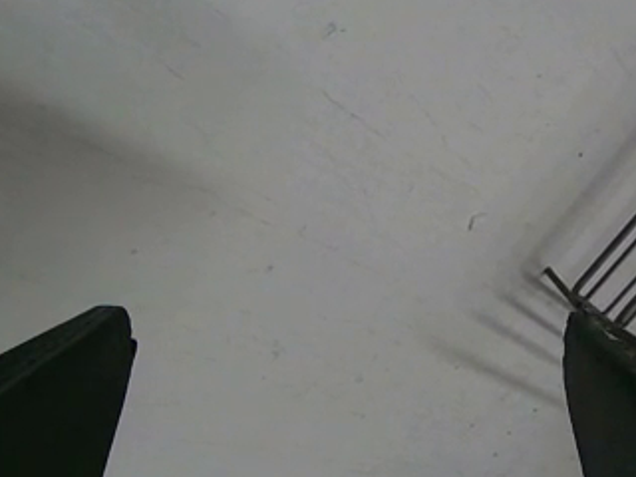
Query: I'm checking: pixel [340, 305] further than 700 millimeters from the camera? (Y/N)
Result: N
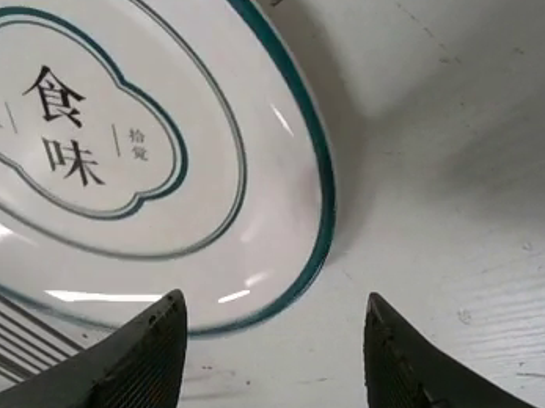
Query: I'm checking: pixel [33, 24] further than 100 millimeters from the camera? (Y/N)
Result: Y
